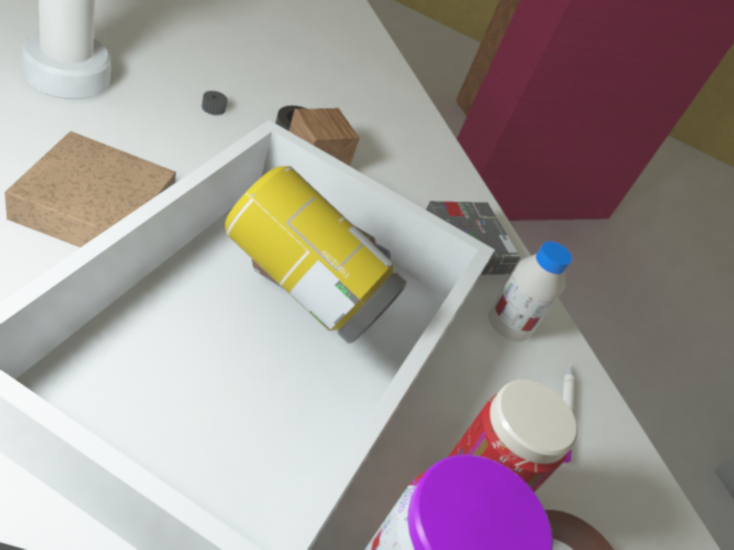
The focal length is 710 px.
* **nearer to lens (point (296, 423) / the gear near (214, 103)):** point (296, 423)
* **distance from camera to the box near (83, 189):** 0.63 m
* **estimated depth of point (165, 534):** 0.43 m
* **deeper of the bottle near (530, 292) and the jar near (314, 253):** the bottle
* **depth to point (91, 417):** 0.51 m
* **est. distance the box near (83, 189) to point (312, 96):** 0.37 m
* **point (539, 230) range from camera:** 2.24 m
* **depth to point (270, 135):** 0.70 m
